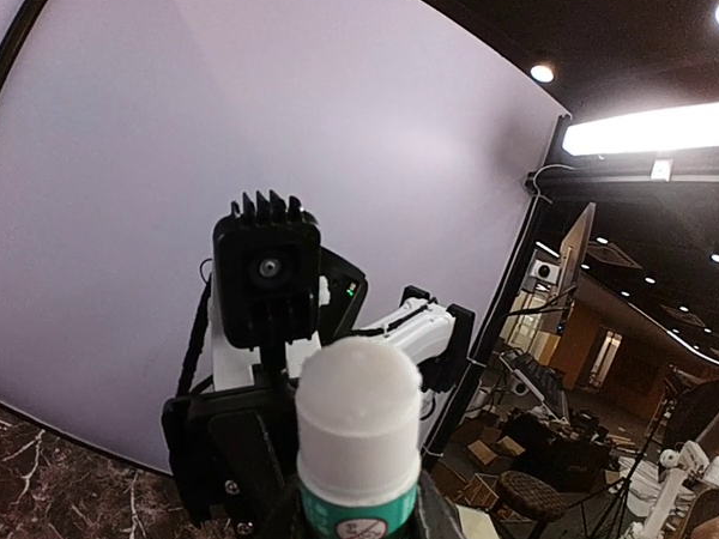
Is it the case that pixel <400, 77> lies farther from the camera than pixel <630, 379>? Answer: No.
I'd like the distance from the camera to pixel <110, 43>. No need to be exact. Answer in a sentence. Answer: In this image, the depth of pixel <110, 43> is roughly 52 centimeters.
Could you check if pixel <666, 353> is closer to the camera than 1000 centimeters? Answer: Yes.
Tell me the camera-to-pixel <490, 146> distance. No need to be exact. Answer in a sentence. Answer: The depth of pixel <490, 146> is 72 centimeters.
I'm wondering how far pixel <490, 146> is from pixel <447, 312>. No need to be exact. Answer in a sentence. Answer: Between pixel <447, 312> and pixel <490, 146>, the distance is 39 centimeters.
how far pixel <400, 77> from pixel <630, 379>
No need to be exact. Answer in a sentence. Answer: The distance separating pixel <400, 77> and pixel <630, 379> is roughly 531 centimeters.
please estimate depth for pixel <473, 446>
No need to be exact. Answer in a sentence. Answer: Measured from the camera, pixel <473, 446> is 320 centimeters away.
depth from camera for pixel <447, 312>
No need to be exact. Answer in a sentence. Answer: Pixel <447, 312> lies at roughly 48 centimeters from the camera.
